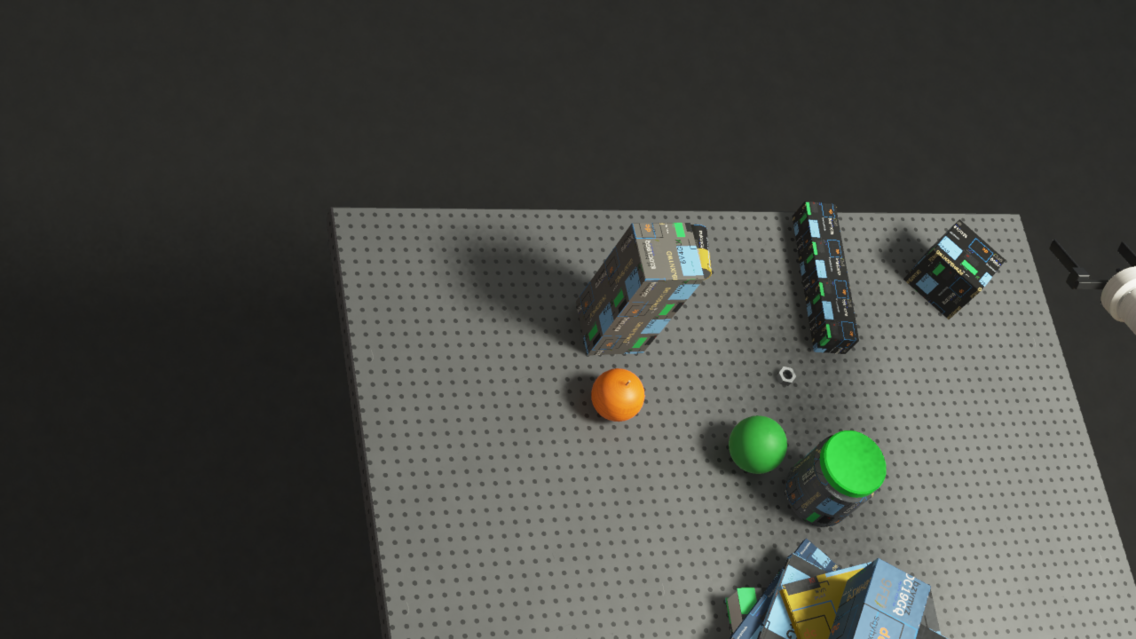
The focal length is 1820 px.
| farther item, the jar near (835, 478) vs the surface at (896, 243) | The surface at (896, 243). |
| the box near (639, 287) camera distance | 1.96 meters. |
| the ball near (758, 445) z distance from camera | 2.05 meters. |
